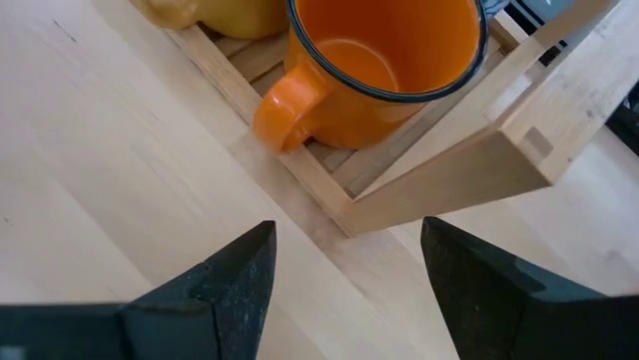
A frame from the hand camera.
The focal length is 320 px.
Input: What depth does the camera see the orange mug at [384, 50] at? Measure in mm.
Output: 249 millimeters, roughly.
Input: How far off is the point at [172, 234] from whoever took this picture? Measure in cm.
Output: It's roughly 21.3 centimeters from the lens.
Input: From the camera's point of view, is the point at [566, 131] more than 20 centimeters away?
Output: No.
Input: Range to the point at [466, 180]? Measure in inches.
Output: It's 4.0 inches away.
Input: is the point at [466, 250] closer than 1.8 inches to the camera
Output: No.
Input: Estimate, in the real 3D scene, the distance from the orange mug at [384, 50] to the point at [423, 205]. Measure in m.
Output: Close to 0.160 meters.
